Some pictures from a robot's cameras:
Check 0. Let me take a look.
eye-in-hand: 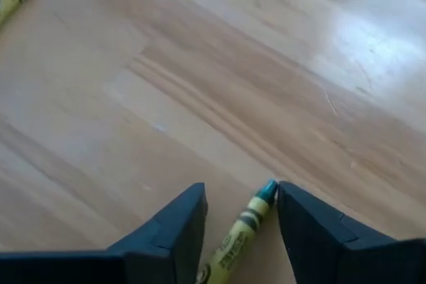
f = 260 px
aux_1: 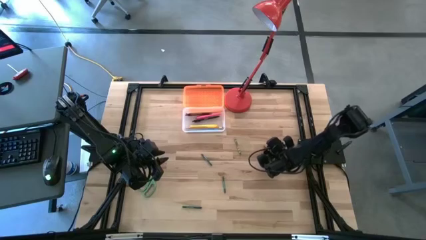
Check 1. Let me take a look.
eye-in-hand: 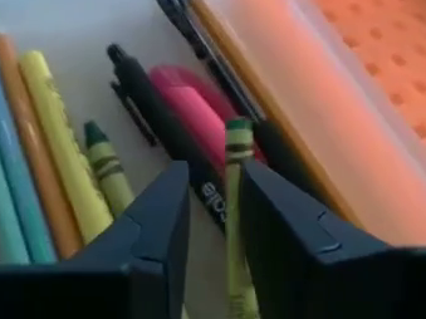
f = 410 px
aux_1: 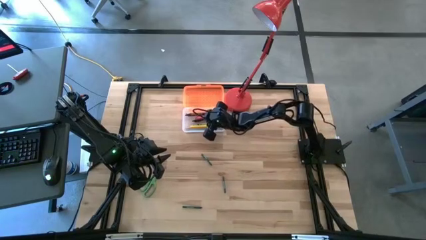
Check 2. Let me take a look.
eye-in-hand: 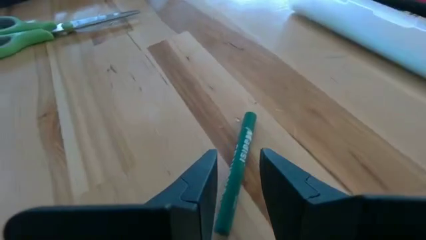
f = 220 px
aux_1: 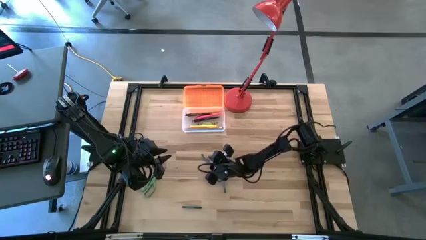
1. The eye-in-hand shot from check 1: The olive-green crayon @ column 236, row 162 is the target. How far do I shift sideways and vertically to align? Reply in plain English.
Just 0.2 inches right and 0.3 inches up.
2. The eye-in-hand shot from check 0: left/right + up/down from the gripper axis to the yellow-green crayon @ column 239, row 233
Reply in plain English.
It needs 0.1 inches left and 0.2 inches down.
